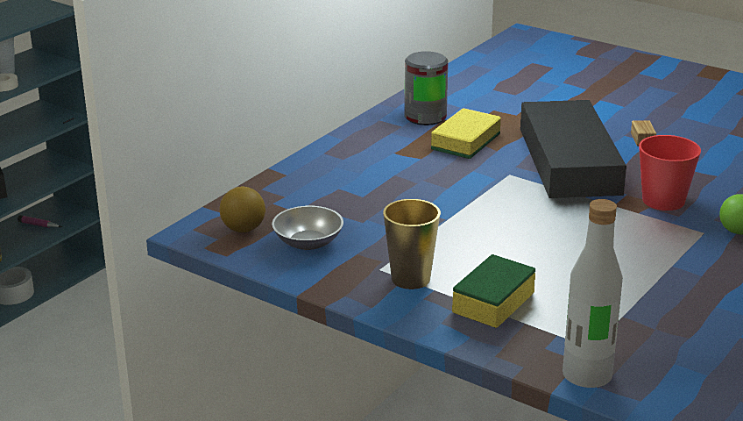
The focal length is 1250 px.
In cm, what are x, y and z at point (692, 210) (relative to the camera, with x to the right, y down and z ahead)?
(48.3, 0.1, 188.4)

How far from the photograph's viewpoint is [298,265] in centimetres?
175.1

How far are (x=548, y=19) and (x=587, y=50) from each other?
2.40 meters

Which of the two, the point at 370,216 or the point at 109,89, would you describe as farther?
the point at 370,216

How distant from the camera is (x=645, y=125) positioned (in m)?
2.10

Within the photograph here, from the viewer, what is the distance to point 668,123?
216.3 centimetres

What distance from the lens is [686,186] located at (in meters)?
1.87

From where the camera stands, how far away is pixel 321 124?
222.5cm

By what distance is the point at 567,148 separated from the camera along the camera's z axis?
1.96 m

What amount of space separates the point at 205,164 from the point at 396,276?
448mm

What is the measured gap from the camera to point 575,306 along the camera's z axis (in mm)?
1459

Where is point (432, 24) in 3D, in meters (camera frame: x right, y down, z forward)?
(0.119, -0.362, 2.451)

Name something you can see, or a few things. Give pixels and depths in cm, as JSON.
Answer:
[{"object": "bottle", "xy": [594, 303], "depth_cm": 144.1}, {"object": "cup", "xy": [411, 241], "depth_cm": 164.8}]

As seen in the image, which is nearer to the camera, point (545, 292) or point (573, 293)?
point (573, 293)

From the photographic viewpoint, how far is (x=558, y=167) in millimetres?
1900

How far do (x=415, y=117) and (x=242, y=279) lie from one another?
0.56 metres

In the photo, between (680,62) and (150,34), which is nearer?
(150,34)

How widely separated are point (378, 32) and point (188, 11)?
525mm
